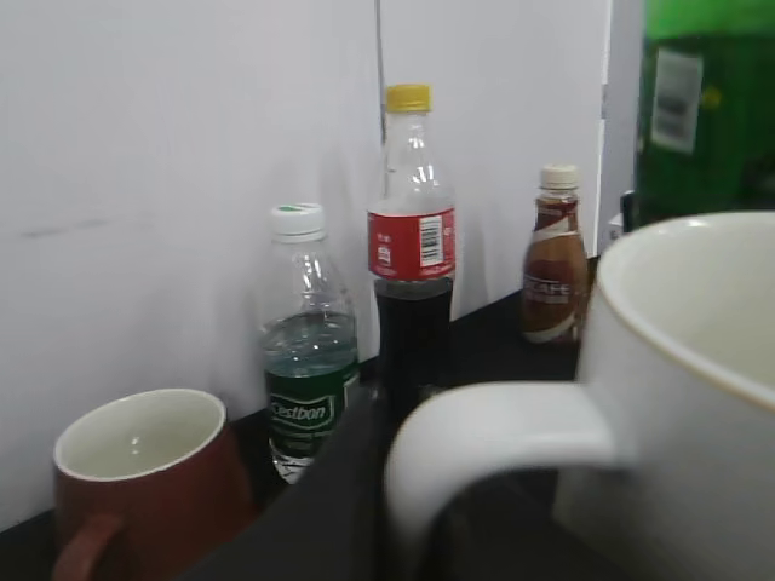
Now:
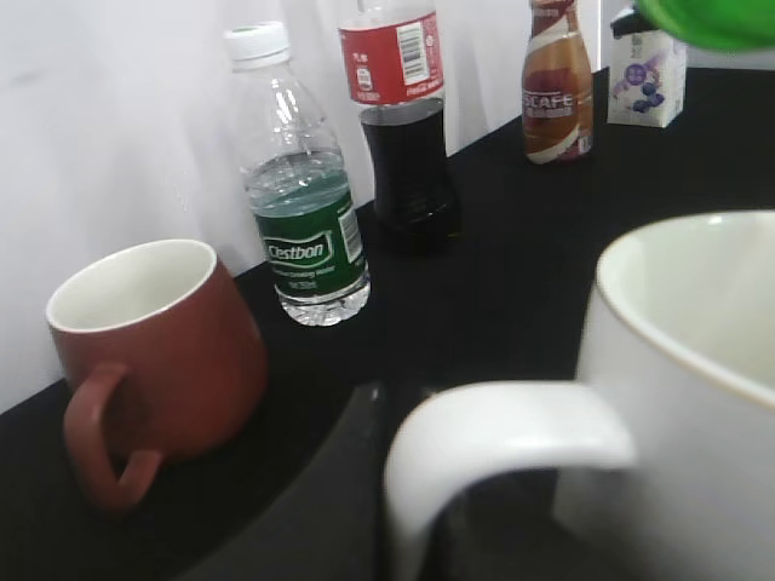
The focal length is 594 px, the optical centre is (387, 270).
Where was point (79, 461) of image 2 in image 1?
out of view
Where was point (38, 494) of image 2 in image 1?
out of view
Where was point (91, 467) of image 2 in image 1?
out of view
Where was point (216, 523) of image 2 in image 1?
out of view
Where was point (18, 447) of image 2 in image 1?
out of view
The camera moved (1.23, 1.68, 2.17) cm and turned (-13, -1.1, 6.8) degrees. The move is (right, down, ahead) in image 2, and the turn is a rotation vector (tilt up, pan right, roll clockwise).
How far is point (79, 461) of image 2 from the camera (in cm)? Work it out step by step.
Match in image 1: out of view, so can't triangulate
Depth ≈ 22.8 cm
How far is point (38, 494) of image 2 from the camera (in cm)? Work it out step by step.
Match in image 1: out of view, so can't triangulate
Depth ≈ 26.9 cm
